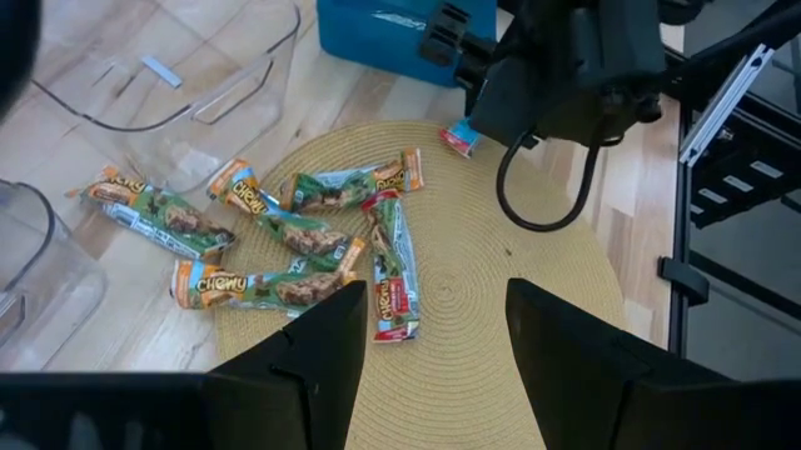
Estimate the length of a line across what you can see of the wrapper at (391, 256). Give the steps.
Actual size ≈ 12.8 cm
Opposite edges: (385, 192), (399, 340)
Size in pixels = √((399 − 385)² + (340 − 192)²) = 149 px
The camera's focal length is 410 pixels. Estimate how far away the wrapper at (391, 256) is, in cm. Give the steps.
Depth = focal length × actual size / size in pixels = 410 × 12.8 / 149 = 35.2 cm
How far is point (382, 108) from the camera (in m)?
0.429
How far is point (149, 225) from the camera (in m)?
0.313
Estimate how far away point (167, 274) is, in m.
0.313
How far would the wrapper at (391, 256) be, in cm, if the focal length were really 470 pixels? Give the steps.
Depth = focal length × actual size / size in pixels = 470 × 12.8 / 149 = 40.4 cm
